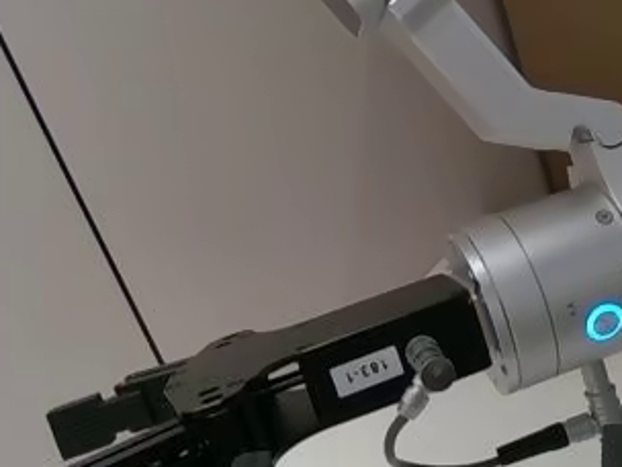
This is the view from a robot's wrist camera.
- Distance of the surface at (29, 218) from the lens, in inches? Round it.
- 21 in, roughly.
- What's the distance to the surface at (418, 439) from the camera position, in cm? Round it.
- Roughly 53 cm from the viewpoint.
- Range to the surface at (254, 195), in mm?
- I'd say 662 mm.
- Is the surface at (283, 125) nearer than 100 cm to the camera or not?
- yep
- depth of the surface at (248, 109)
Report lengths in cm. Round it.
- Roughly 66 cm from the viewpoint.
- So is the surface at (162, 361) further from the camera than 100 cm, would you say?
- nope
